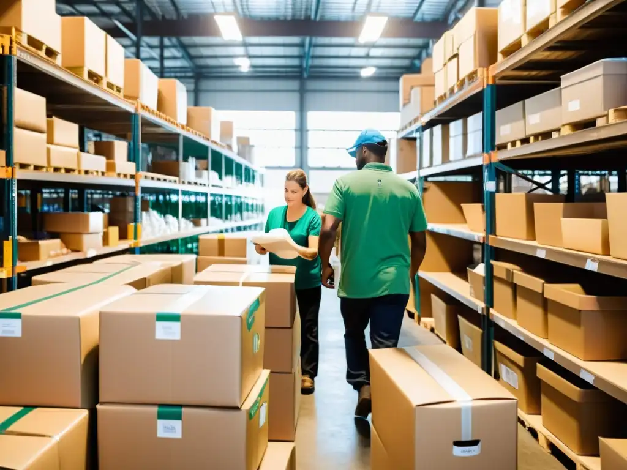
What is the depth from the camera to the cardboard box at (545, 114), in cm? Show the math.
Opposite edges: (559, 87), (527, 136)
Physical size across the view ≈ 40.2 cm
Apparent size = √((559 − 527)² + (136 − 87)²) = 59 px
Focal length ≈ 490 px
Depth = focal length × physical size / apparent size = 490 × 40.2 / 59 = 333.9 cm
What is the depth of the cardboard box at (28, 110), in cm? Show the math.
Opposite edges: (16, 87), (45, 132)
Physical size across the view ≈ 36.6 cm
Apparent size = √((45 − 16)² + (132 − 87)²) = 54 px
Depth = focal length × physical size / apparent size = 490 × 36.6 / 54 = 332.1 cm
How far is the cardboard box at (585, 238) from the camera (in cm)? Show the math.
Opposite edges: (562, 237), (608, 237)
Physical size across the view ≈ 26.5 cm
Apparent size = 608 − 562 = 46 px
Depth = focal length × physical size / apparent size = 490 × 26.5 / 46 = 282.3 cm
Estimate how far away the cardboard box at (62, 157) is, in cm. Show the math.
Opposite edges: (47, 157), (78, 157)
Physical size across the view ≈ 23.8 cm
Apparent size = 78 − 47 = 31 px
Depth = focal length × physical size / apparent size = 490 × 23.8 / 31 = 376.2 cm
